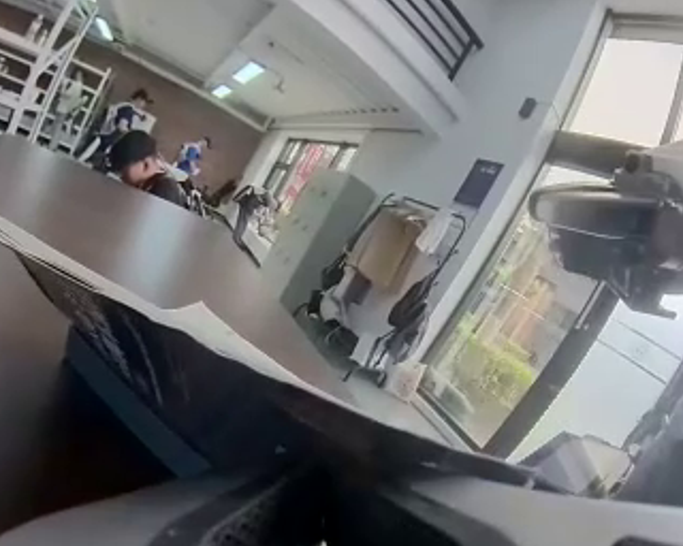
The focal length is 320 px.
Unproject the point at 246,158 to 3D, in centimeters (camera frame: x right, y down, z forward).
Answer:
(-182.4, -225.1, 595.1)

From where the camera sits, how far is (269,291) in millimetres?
741

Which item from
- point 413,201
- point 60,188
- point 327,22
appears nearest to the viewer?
point 60,188

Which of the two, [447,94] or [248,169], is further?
[248,169]

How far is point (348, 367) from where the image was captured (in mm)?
2686

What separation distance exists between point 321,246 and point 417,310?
1546 mm

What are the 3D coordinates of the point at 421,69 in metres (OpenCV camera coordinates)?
(0.758, -1.885, 2.704)

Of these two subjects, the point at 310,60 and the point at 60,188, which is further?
the point at 310,60

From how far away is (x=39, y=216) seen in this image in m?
0.38

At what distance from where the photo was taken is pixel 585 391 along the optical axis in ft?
6.10

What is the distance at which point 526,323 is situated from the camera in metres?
2.39

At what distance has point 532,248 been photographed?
2.54 m

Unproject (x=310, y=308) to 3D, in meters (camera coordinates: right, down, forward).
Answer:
(-0.302, 0.347, 3.128)

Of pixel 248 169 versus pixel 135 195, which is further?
pixel 248 169

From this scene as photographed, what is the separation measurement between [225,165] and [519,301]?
18.111ft

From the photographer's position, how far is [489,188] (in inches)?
102.27

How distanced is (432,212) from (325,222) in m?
1.22

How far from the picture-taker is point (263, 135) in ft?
19.75

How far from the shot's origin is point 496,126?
2.74 m

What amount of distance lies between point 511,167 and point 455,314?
133.7cm

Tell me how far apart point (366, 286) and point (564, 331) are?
5.706 ft

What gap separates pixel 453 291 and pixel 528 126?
1.57m

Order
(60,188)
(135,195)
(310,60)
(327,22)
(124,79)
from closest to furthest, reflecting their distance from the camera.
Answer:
(60,188) < (135,195) < (327,22) < (310,60) < (124,79)
